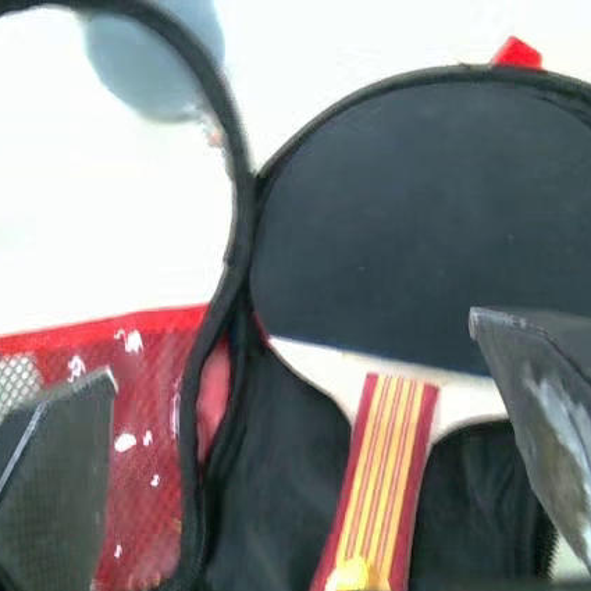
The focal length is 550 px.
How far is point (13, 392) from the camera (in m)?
0.236
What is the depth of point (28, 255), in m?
0.273
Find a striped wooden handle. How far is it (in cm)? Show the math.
Location: (380, 460)
Edge pixels: (343, 490), (415, 510)
Span in the image = sqrt((415 - 343)^2 + (510 - 490)^2) = 75 px
Actual span: about 2.5 cm
Depth = focal length * actual span / span in the image = 550 * 2.5 / 75 = 18.3 cm
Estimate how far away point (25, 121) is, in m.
0.317
